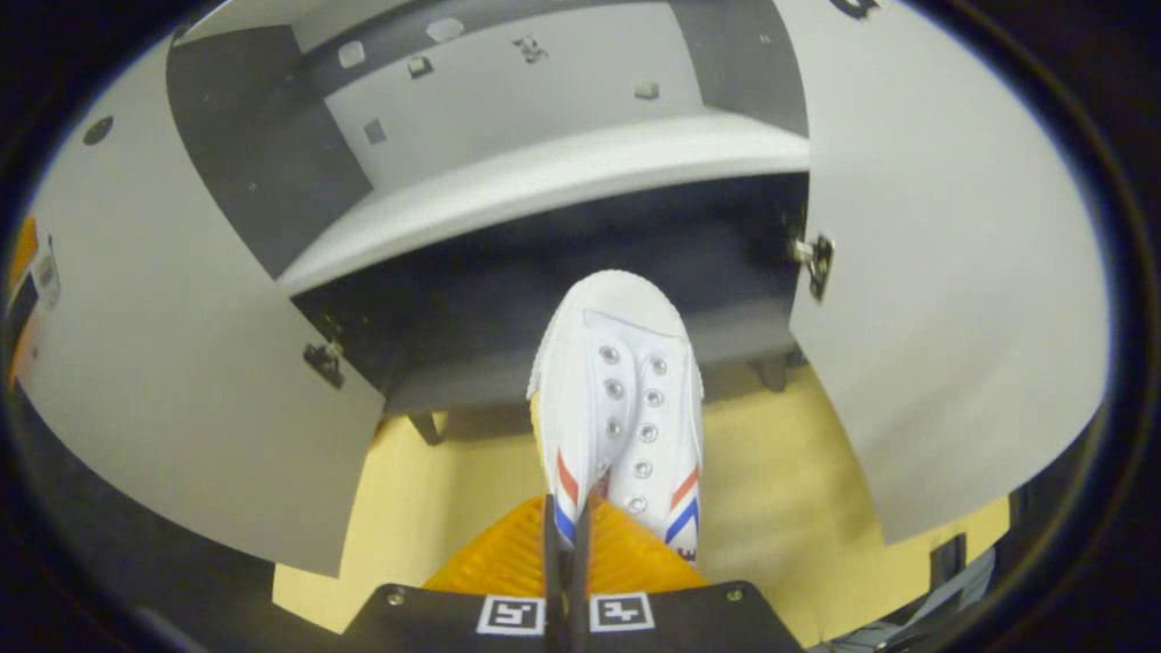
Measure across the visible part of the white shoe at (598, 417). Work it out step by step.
Real size ≈ 7.1 cm
Edge pixels: (532, 417), (703, 417)
Size in the image = 703 - 532 = 171 px
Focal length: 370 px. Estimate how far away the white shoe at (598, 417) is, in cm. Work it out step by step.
Distance from the camera = focal length · real size / size in the image = 370 · 7.1 / 171 = 15.4 cm
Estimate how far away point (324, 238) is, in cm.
32.7
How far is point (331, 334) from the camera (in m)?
0.337
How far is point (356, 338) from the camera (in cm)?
38.3
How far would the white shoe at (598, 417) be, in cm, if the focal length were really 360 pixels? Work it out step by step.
Distance from the camera = focal length · real size / size in the image = 360 · 7.1 / 171 = 14.9 cm
